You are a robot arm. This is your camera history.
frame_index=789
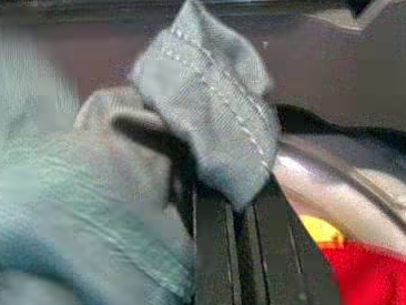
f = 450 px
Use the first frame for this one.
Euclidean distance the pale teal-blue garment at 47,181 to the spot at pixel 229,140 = 3.2 centimeters
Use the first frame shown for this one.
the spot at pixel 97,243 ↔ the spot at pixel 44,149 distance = 2.0 centimeters
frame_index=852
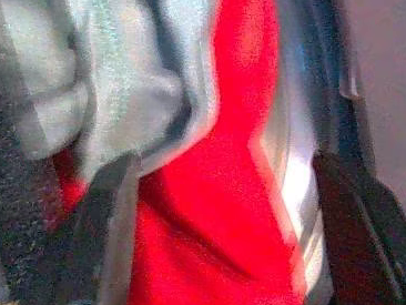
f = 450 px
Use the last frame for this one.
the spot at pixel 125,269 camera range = 8.6 centimeters
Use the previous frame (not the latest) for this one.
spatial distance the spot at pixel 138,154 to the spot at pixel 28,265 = 2.7 centimeters
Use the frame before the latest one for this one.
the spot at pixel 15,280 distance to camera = 7.2 centimeters
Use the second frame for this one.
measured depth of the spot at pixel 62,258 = 7.5 centimeters
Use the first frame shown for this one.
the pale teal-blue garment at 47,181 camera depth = 7.4 centimeters
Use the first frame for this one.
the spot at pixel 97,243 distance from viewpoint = 7.3 centimeters
